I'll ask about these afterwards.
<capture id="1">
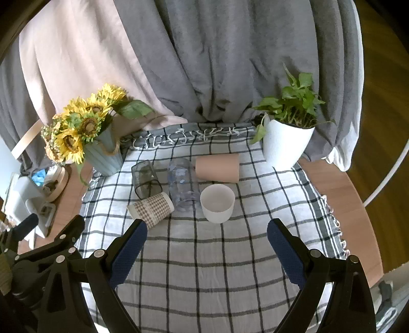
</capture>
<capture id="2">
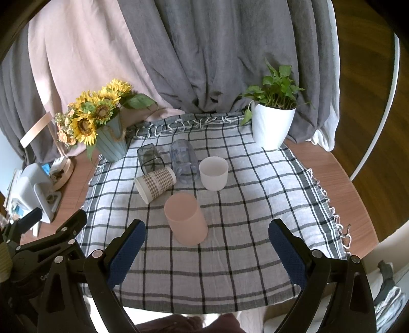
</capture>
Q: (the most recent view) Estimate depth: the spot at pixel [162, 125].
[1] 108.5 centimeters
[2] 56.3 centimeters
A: 2
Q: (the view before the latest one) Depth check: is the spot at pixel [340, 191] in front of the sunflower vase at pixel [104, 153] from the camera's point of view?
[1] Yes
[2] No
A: 1
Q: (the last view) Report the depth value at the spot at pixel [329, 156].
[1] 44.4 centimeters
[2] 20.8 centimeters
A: 1
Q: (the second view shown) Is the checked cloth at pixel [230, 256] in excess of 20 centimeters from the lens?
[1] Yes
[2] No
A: 1
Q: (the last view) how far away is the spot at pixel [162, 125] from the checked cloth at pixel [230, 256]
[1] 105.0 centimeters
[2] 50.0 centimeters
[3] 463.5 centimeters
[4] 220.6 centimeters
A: 2
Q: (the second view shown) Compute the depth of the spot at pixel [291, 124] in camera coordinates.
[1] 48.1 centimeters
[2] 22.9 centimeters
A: 1
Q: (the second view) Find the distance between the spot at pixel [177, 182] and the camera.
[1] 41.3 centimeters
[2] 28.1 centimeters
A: 1
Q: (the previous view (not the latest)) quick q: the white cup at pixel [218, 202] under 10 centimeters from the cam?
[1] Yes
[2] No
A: 2
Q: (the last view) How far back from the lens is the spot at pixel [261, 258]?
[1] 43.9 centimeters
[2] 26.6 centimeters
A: 2
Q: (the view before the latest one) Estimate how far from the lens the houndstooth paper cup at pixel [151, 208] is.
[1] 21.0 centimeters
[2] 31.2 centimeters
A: 2
